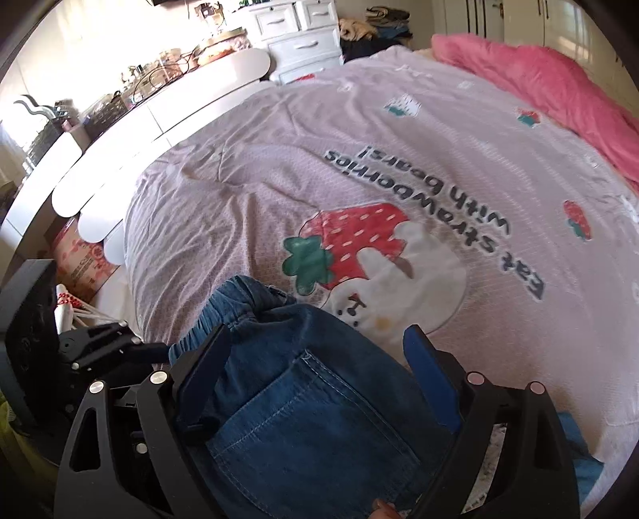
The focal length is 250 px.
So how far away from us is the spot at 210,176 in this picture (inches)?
Depth: 11.7 inches.
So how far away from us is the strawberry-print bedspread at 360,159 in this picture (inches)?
Depth: 10.3 inches.
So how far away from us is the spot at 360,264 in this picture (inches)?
Depth: 7.7 inches.
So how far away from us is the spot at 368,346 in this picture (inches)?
Depth: 5.2 inches.
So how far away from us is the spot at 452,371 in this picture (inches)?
Depth: 2.9 inches.
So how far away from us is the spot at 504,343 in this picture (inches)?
Depth: 5.4 inches.
